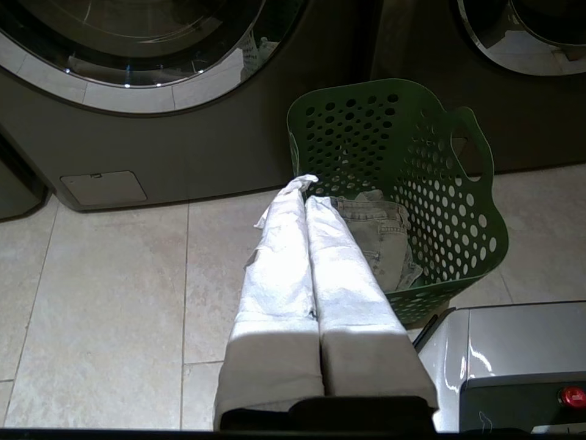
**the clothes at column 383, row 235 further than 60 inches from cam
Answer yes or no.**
No.

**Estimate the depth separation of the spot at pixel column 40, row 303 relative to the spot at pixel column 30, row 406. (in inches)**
4.2

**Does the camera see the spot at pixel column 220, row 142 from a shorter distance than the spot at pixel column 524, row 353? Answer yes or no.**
No.

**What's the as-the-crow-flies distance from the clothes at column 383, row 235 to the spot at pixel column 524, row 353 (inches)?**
13.0

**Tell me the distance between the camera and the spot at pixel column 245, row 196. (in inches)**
38.5

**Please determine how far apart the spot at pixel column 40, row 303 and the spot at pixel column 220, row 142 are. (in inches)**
20.9

